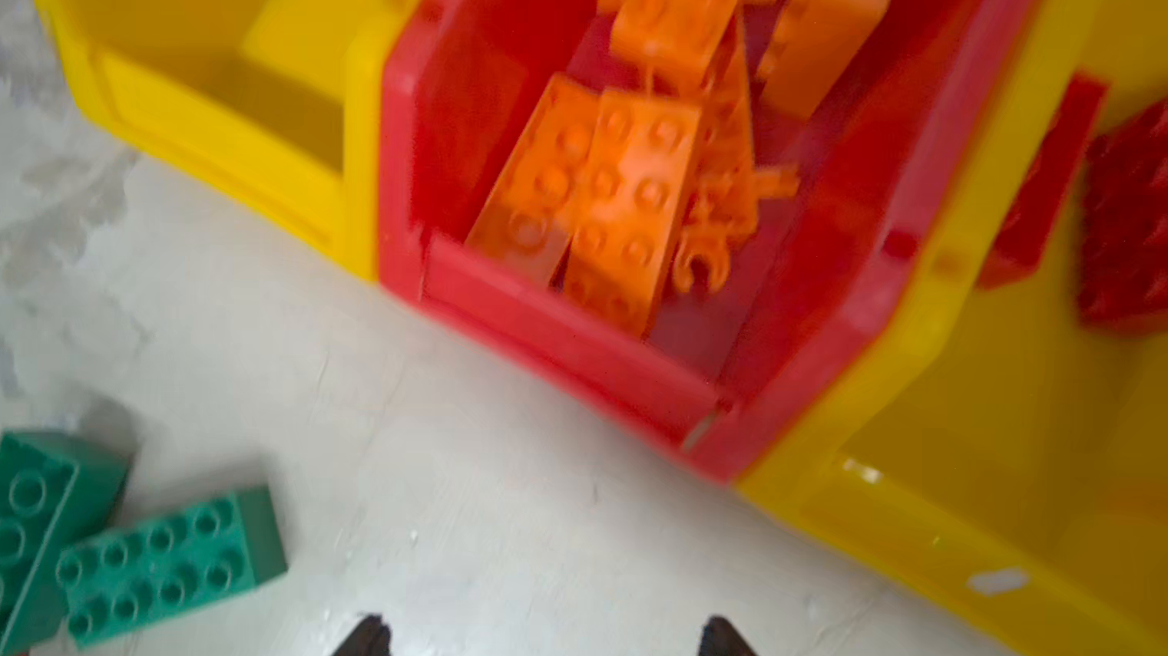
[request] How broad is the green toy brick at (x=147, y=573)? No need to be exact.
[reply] 30 millimetres
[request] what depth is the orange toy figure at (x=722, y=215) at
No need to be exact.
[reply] 162 millimetres
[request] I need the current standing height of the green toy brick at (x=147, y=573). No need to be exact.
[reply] 23 millimetres
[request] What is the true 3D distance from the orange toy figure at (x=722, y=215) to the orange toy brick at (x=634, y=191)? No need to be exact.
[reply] 31 millimetres
